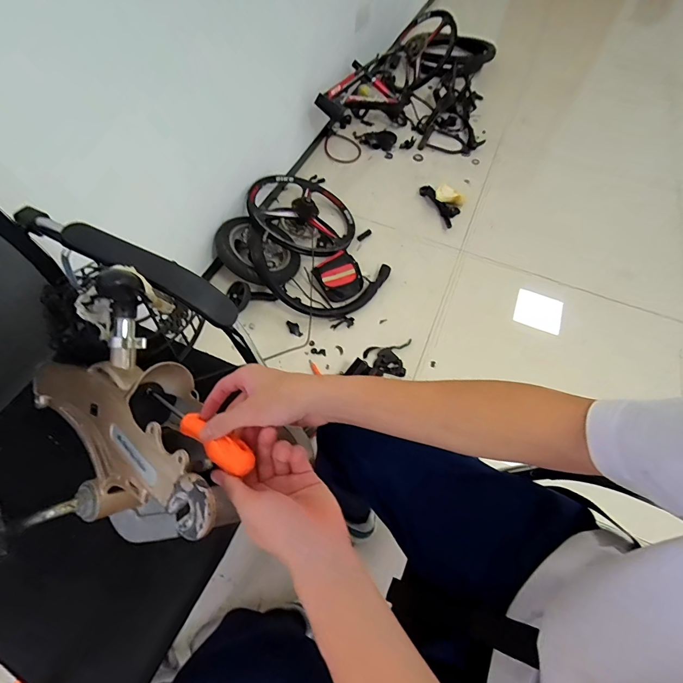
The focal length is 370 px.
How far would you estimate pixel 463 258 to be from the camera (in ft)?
4.740

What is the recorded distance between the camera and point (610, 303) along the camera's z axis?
134.6 cm

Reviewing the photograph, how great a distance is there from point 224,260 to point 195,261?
1.578ft

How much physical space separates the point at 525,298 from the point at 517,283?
6.4cm

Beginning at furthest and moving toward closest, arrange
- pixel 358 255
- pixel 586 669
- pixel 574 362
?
pixel 574 362 > pixel 358 255 > pixel 586 669

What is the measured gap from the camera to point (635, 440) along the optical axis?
277mm

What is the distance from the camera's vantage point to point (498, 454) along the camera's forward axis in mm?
342

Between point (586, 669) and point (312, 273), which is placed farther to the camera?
point (312, 273)

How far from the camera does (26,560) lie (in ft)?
1.605

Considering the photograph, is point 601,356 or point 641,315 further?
point 601,356

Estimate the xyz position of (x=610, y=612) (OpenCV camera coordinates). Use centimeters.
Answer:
(22.2, 22.3, 30.7)

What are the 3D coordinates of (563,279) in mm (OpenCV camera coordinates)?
(806, -224, 1353)

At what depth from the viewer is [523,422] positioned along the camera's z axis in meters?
0.321

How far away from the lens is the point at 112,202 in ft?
4.528

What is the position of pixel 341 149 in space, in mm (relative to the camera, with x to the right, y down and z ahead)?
(1, -877, 1700)

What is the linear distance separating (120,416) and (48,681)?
1.135 feet

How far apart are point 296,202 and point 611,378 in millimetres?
1421

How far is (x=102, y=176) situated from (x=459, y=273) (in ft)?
4.356

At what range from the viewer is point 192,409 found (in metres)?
0.510

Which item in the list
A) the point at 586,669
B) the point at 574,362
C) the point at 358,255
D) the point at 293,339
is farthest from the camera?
the point at 574,362

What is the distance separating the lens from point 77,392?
0.515 meters

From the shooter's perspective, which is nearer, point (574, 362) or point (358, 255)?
point (358, 255)

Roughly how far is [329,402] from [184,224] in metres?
1.410
